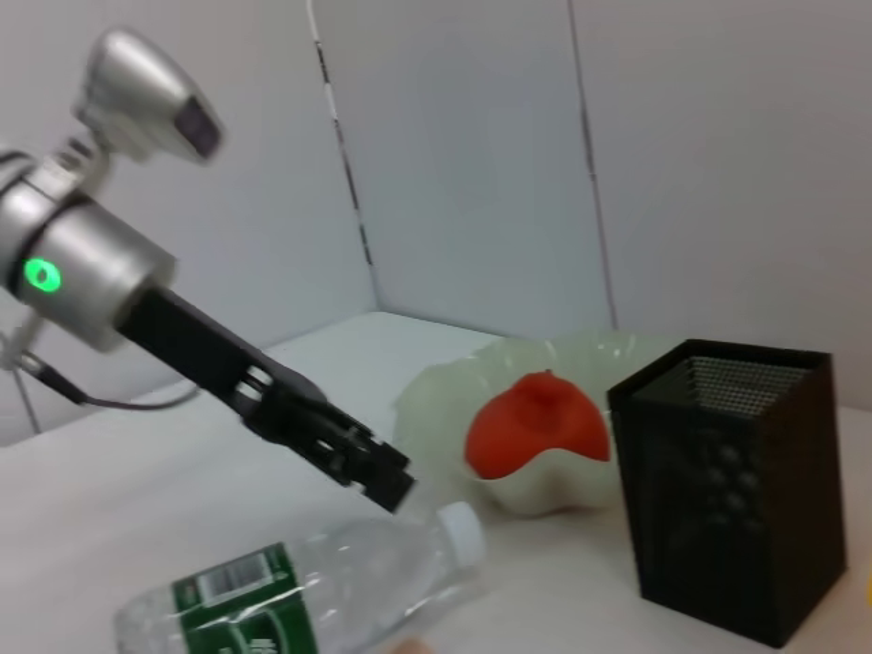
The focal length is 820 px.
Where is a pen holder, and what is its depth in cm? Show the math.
Pixel: (728, 442)
Edge pixels: (626, 501), (839, 486)
Apparent size = sqrt((839 - 626)^2 + (501 - 486)^2) = 214 px
Real size: about 9.4 cm
Depth = focal length * real size / apparent size = 820 * 9.4 / 214 = 36.0 cm
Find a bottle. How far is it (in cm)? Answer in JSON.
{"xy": [334, 592], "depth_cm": 40.8}
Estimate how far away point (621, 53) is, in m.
0.591
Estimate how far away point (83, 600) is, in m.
0.506
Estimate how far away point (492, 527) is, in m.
0.490
